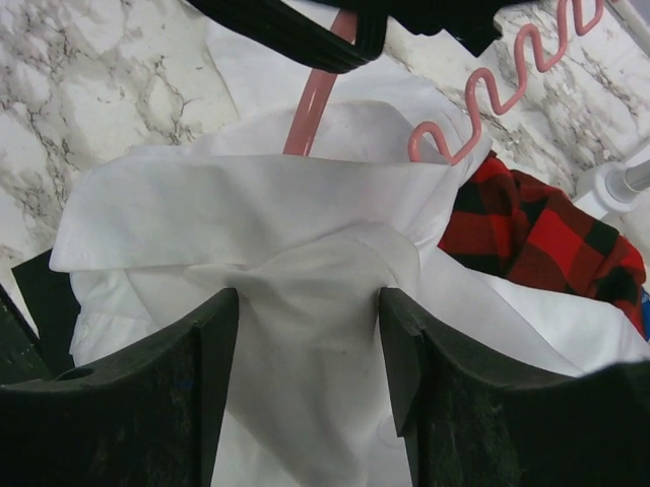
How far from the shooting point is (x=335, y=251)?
15.9cm

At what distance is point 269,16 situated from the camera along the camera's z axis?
66mm

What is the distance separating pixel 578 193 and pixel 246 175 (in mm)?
396

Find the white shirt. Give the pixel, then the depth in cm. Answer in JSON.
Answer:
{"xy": [306, 203], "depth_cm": 16.7}

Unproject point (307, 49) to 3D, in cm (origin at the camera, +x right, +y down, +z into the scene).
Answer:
(-0.4, -3.6, 7.3)

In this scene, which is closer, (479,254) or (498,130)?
(479,254)

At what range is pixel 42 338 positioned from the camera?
316 mm

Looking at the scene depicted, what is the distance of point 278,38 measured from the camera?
2.72 inches

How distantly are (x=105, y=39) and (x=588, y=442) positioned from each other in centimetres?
46.4

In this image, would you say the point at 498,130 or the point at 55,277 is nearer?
the point at 55,277

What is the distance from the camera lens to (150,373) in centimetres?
7.3

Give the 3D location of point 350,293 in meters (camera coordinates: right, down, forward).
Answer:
(0.009, 0.018, 0.149)

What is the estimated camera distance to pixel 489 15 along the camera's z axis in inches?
4.41

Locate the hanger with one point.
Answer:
(309, 113)

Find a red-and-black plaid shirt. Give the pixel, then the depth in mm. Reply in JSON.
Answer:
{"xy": [538, 224], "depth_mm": 254}

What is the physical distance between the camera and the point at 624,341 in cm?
22.8

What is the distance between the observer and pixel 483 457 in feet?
0.20

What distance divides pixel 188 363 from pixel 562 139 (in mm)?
474

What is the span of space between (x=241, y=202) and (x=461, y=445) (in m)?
0.12

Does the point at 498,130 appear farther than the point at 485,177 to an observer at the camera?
Yes
